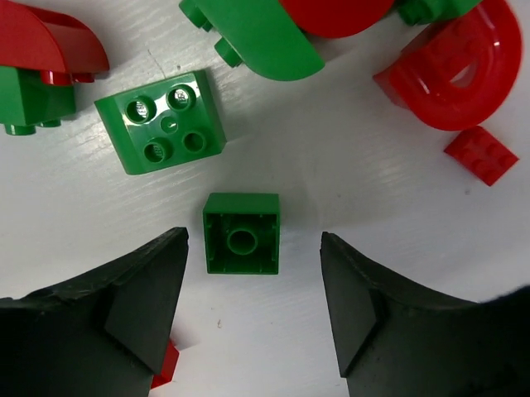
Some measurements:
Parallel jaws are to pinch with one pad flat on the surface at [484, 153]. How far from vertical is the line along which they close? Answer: 6°
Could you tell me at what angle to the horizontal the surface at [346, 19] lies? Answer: 9°
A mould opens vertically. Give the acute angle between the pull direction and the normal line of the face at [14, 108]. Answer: 3°
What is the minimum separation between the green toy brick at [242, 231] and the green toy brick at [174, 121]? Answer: 1.9 centimetres
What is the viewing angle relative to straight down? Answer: 23°
